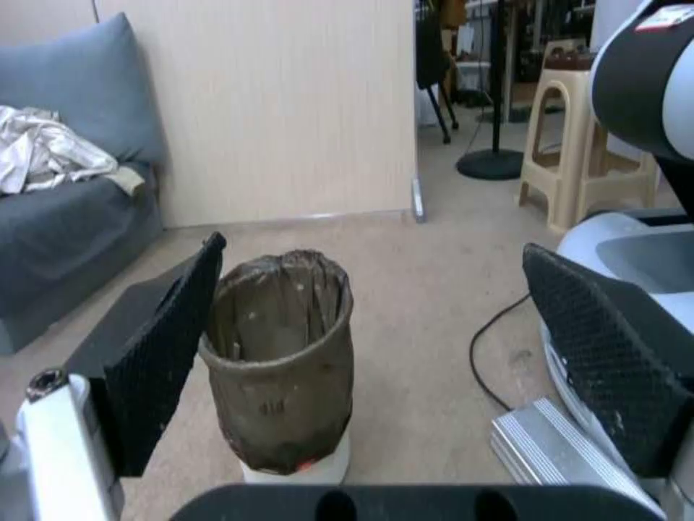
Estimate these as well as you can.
the surface at column 90, row 21 observed depth: 1.47 metres
viewer distance to the surface at column 230, row 53: 1.48 metres
the can located at column 278, row 361 depth (from camera): 0.46 metres
the surface at column 449, row 240 or the surface at column 217, row 171 farther away: the surface at column 217, row 171
